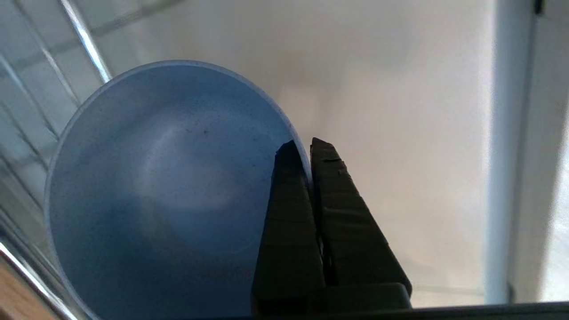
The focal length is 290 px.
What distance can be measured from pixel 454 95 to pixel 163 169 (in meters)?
0.185

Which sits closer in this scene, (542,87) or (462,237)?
(542,87)

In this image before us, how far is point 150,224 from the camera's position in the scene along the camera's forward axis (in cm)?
16.4

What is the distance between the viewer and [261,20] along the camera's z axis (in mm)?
196

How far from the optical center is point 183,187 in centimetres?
16.9

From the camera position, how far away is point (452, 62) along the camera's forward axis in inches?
6.75

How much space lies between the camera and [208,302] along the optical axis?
148 millimetres

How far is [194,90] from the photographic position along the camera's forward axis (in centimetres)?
14.5

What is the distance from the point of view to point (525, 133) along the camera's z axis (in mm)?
177

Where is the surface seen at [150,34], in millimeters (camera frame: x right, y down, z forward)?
(-108, -107, 231)

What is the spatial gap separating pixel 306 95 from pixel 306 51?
0.032 meters

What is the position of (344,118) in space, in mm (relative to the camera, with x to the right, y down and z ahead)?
(46, -35, 214)

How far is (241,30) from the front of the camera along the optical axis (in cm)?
20.4

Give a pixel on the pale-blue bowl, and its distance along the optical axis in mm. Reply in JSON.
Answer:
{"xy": [168, 190], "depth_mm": 168}

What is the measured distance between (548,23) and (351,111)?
0.112m

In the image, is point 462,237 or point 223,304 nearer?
point 223,304

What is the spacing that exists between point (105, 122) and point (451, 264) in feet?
0.931
